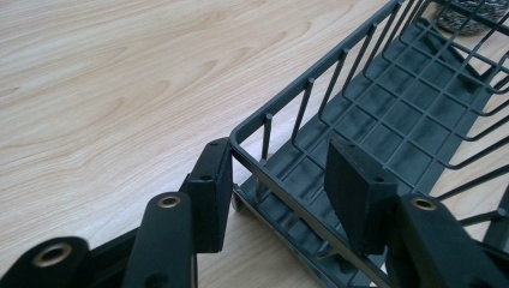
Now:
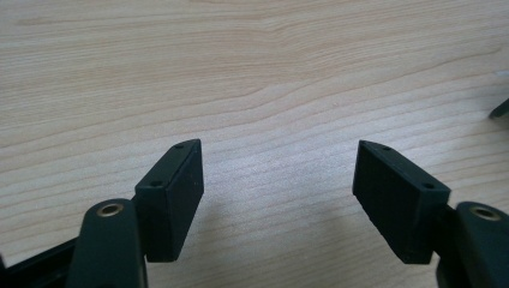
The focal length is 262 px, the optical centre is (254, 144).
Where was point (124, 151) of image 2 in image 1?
out of view
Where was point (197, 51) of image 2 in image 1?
[7, 210]
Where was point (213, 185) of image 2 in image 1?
out of view
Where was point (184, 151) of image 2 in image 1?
on the gripper
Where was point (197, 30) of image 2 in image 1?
[6, 185]
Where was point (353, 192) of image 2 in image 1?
on the gripper
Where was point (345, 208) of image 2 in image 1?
out of view
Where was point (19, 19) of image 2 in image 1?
out of view
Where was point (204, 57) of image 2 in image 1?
[15, 216]
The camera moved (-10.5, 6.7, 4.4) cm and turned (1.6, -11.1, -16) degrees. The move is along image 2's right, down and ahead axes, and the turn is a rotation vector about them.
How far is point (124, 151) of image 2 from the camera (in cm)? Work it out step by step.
Match in image 1: out of view, so can't triangulate
Depth by eye ≈ 13.0 cm
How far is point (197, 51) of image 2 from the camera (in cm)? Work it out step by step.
Match in image 1: (7, 210)
Lens distortion: small
With the camera's turn undone = (7, 210) rotated by (-1.6, 11.1, 16) degrees = (80, 153)
Disparity in x = 80 − 197 = -117 px
Pixels from centre = 80 − 254 = -174 px
Depth = (focal length × move right − pixels from centre × move ahead) / disparity = (262 × (-10.5) − (-174) × 4.4) / (-117) = (-2751 − (-765.6)) / (-117) = -1985.4 / (-117) = 17.0 cm
